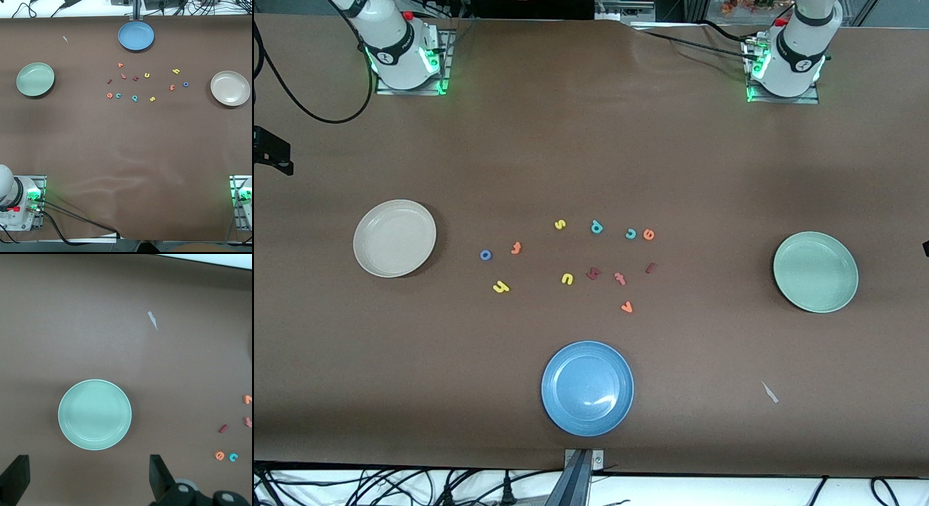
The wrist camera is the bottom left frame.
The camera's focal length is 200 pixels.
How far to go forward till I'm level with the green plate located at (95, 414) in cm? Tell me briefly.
39.6cm ahead.
